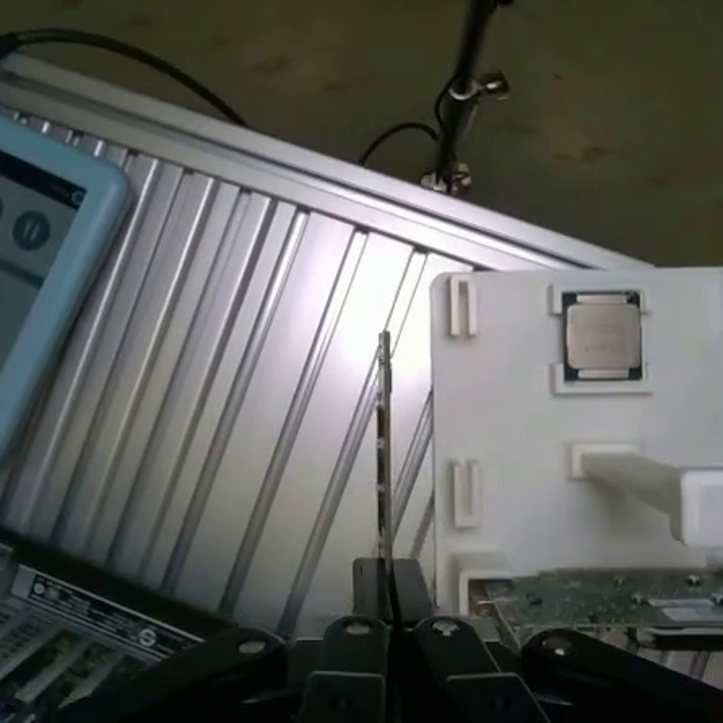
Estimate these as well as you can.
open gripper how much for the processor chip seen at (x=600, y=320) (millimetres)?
roughly 43 millimetres

